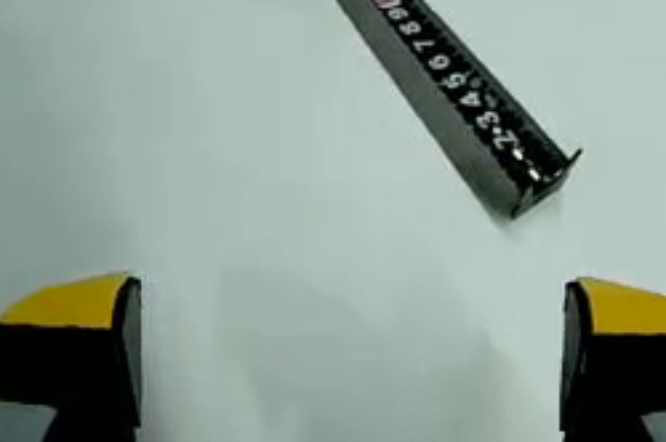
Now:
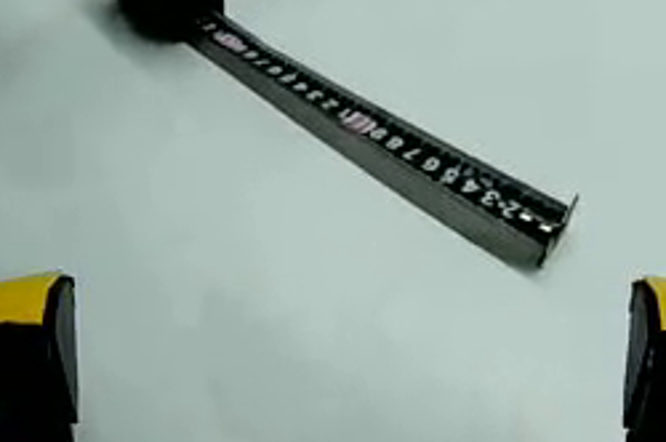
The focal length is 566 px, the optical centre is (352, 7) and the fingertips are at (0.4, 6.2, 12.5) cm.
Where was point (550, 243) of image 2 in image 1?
[529, 194]
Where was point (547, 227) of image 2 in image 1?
[536, 175]
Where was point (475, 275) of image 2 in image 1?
[446, 202]
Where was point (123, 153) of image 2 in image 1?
out of view
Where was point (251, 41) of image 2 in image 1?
out of view
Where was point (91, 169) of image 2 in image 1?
out of view
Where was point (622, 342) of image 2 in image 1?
[561, 337]
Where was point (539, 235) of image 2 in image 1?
[523, 181]
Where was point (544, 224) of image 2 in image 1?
[534, 170]
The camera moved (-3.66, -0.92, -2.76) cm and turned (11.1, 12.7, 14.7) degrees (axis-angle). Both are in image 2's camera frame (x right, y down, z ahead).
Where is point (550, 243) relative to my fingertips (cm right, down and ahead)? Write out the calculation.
Same point in image 1: (529, 194)
Lens distortion: too large to triangulate
Depth by eye ≈ 18.9 cm
Right of the camera ≈ 7.4 cm
Down from the camera ≈ 8.8 cm
Offset = (right, down, depth) − fingertips = (7.4, 8.8, 18.9) − (0.4, 6.2, 12.5) = (7.0, 2.6, 6.4) cm
Between the fingers? no
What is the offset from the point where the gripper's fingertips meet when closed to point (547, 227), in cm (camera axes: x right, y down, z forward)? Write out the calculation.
Same point in image 1: (536, 175)
Lens distortion: too large to triangulate
Depth by eye ≈ 19.4 cm
Right of the camera ≈ 7.4 cm
Down from the camera ≈ 8.3 cm
Offset = (right, down, depth) − fingertips = (7.4, 8.3, 19.4) − (0.4, 6.2, 12.5) = (7.0, 2.1, 6.9) cm
Between the fingers? no
